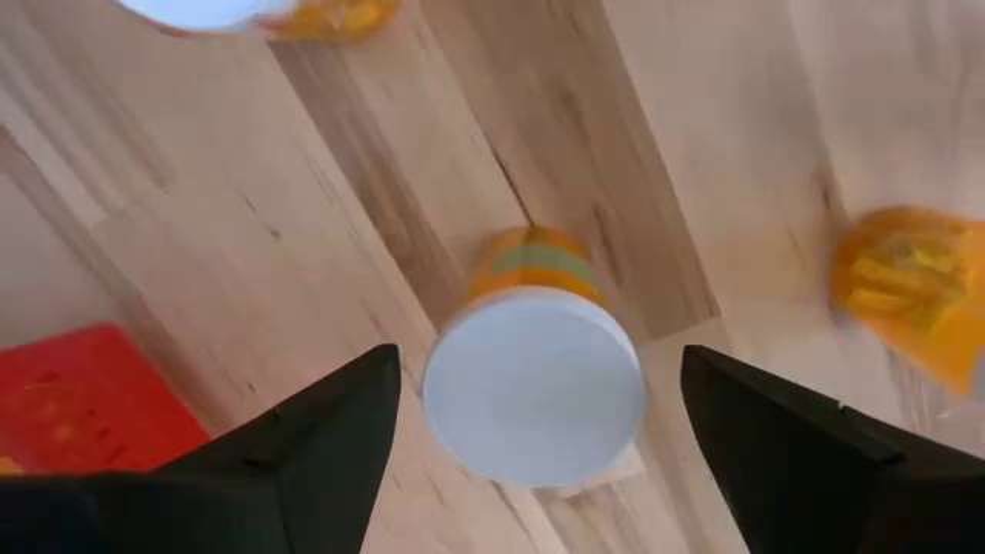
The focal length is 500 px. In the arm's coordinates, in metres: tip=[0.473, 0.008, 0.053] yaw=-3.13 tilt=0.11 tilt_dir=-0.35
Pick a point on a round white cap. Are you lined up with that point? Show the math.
Round white cap: at (534, 374)
Where the gripper would land: (546, 363)
Error right in the picture ~ -0.002 m
Error up in the picture ~ 0.003 m
Picture right, in the arm's axes = (cos(yaw), sin(yaw)) = (cos(-3.13), sin(-3.13)) = (-1.000, -0.012)
Picture up, in the arm's axes = (-sin(yaw), cos(yaw)) = (0.012, -1.000)
Move = error right * picture right + error up * picture up = -0.002 * (-1.000, -0.012) + 0.003 * (0.012, -1.000) = (0.002, -0.003) m
New position = tip + move = (0.473, 0.008) + (0.002, -0.003) = (0.475, 0.005) m
Distance to move = sqrt(0.002**2 + (-0.003)**2) = 0.004 m
Lined up (within 0.02 m)? 0.004 < 0.02, so yes
